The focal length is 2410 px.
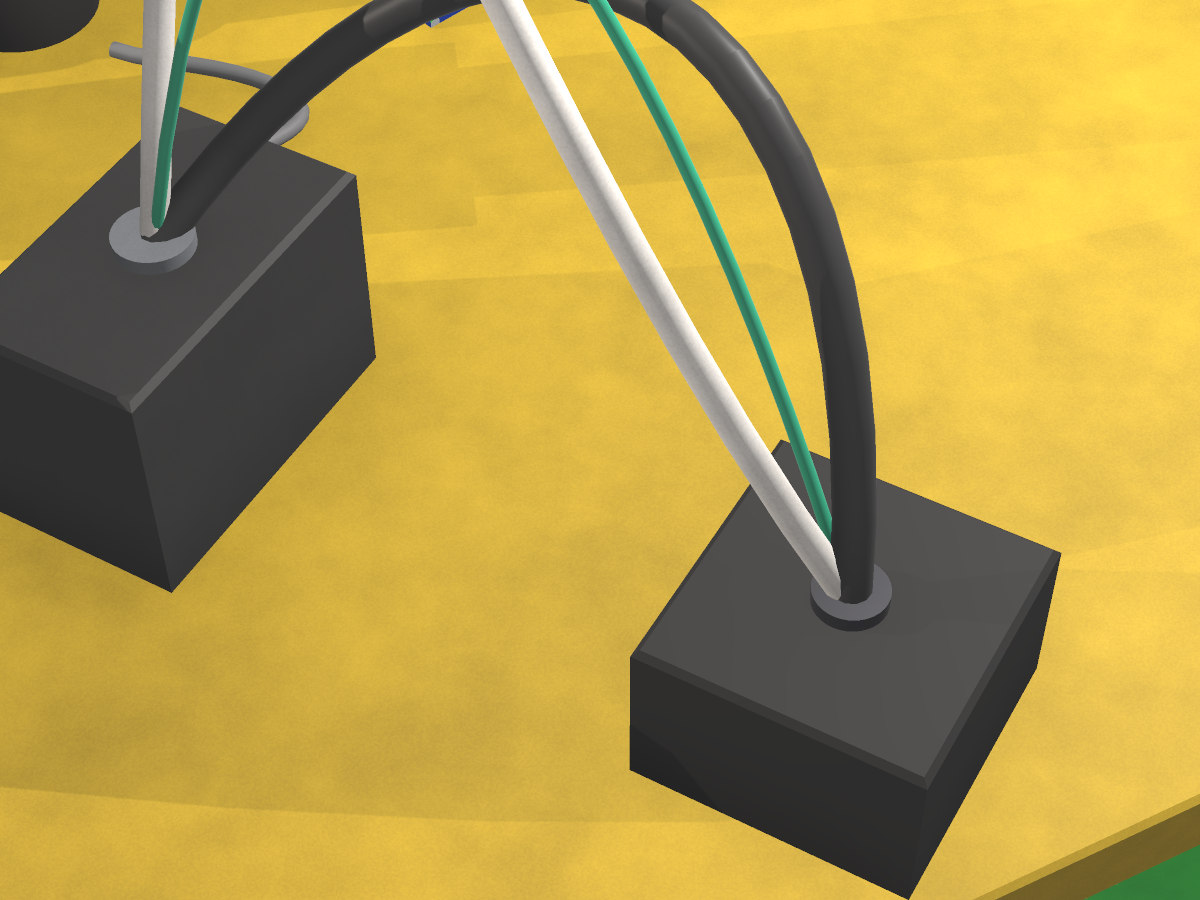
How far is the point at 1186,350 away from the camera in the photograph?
2.716 feet

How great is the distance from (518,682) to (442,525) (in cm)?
6.8

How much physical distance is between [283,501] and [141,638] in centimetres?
6.8

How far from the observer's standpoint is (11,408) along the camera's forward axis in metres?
0.73

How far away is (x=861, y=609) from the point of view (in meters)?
0.67

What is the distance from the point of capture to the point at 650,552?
30.30 inches

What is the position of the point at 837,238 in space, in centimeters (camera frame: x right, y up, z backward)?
(6.1, 5.4, -61.5)

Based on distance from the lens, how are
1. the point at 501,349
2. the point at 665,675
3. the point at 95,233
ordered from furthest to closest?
the point at 501,349
the point at 95,233
the point at 665,675

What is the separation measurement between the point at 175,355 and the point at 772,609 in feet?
0.62

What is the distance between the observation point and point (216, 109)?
916 millimetres

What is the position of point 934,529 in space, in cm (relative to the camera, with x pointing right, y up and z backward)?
(9.7, -2.3, -69.8)

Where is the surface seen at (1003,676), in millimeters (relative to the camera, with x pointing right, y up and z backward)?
(114, -64, -684)

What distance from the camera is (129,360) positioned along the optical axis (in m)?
0.71

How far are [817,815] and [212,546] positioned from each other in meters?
0.22

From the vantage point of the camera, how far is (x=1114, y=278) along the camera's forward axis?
852 mm

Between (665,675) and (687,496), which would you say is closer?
(665,675)

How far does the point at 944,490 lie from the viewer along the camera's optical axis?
78.6 centimetres

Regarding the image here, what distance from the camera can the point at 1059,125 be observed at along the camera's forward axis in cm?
90.6

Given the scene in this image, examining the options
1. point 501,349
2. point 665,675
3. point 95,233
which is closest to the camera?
point 665,675

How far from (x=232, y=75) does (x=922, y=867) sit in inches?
16.69

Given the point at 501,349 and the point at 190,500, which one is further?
the point at 501,349

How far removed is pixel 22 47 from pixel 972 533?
1.470ft
